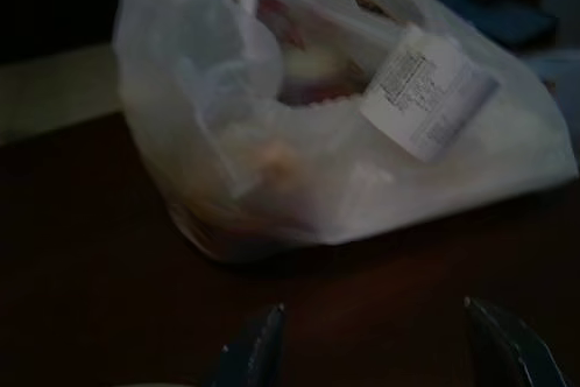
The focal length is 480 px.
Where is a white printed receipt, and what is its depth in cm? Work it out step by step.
Position in the image: (430, 81)
Edges: (389, 136), (460, 47)
Apparent span = sqrt((460 - 389)**2 + (136 - 47)**2) = 114 px
Real span ~ 5.4 cm
Distance = focal length * real span / apparent span = 480 * 5.4 / 114 = 22.7 cm
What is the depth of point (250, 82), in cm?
27.5
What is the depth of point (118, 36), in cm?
27.3
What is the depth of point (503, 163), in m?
0.28
